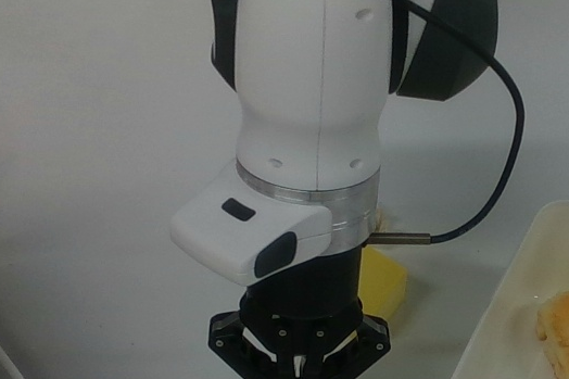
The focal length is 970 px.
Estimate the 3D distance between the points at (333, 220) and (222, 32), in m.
0.13
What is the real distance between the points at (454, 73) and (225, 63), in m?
0.14
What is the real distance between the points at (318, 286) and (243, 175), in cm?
8.5
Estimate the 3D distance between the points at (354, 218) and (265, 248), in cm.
6.3
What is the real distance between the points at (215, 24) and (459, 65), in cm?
15.1
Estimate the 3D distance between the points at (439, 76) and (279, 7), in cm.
15.0
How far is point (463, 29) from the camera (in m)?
0.59
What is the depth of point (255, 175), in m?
0.56
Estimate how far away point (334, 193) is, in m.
0.56
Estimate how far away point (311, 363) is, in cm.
67.1
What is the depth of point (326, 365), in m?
0.70
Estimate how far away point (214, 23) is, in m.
0.58
